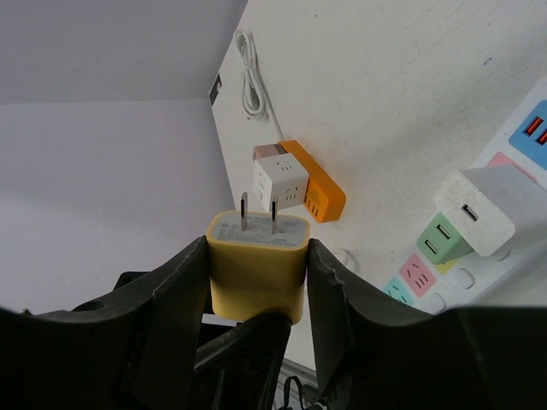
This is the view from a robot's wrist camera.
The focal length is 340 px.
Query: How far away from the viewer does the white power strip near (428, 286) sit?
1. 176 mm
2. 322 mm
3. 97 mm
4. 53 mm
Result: 2
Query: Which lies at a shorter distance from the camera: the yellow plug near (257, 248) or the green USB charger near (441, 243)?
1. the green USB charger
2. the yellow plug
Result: 2
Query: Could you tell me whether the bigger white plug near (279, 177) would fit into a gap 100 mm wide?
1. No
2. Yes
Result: 2
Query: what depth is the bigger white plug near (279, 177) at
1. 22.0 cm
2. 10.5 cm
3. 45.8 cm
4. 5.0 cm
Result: 3
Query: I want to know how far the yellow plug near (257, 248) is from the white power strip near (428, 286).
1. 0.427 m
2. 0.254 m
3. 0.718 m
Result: 2
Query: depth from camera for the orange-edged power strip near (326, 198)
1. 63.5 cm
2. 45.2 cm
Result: 2
